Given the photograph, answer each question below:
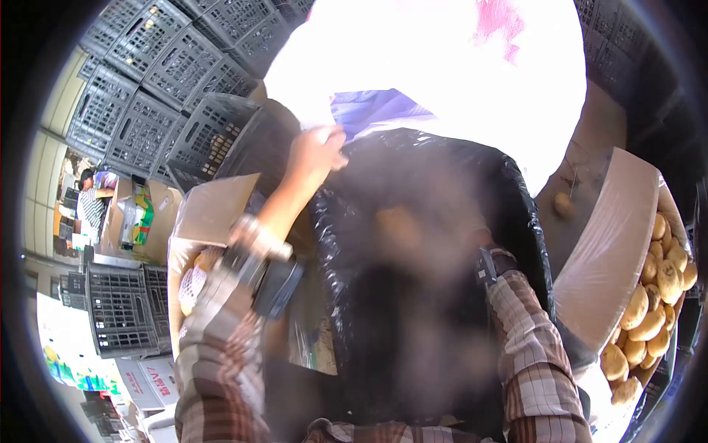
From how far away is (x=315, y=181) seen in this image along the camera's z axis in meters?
0.27

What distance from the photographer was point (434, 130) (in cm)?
34.0

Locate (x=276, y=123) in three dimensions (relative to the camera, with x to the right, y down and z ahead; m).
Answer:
(-0.228, -0.284, 0.495)

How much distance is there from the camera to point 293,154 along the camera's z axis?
0.875ft

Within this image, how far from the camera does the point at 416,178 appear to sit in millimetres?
480

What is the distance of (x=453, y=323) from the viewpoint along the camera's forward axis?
53.5cm

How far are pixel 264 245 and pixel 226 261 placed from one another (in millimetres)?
48

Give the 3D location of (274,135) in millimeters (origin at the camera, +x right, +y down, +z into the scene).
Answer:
(-235, -252, 503)

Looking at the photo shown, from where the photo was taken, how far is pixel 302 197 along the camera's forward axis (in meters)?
0.27

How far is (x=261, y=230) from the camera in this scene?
0.23 metres

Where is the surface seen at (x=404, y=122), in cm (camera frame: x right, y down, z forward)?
(6.4, -19.0, 34.8)

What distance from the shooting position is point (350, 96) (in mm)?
432

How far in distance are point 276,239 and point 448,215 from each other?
390mm

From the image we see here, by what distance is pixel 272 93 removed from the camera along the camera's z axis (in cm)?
30.8

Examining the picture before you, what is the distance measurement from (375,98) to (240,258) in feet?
1.40
